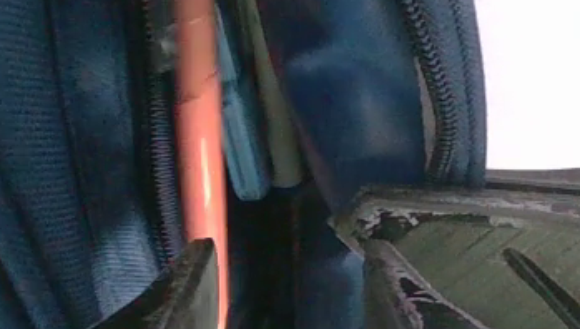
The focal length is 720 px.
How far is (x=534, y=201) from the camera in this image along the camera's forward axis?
0.151 meters

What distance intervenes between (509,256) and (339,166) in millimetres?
41

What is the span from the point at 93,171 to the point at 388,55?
59mm

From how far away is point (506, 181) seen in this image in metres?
0.157

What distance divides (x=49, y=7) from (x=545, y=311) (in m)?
0.119

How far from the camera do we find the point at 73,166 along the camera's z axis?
4.67 inches

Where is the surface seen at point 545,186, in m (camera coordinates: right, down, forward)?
(0.057, 0.005, 0.157)

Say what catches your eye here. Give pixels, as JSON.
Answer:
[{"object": "pen", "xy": [195, 105]}]

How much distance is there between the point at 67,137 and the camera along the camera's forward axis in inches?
4.55

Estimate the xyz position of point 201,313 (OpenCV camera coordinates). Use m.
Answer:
(-0.014, 0.024, 0.117)

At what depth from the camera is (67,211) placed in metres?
0.117

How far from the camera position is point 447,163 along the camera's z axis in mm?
148

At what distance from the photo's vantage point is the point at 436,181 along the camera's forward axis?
0.153 m

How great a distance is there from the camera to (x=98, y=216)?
5.03 inches
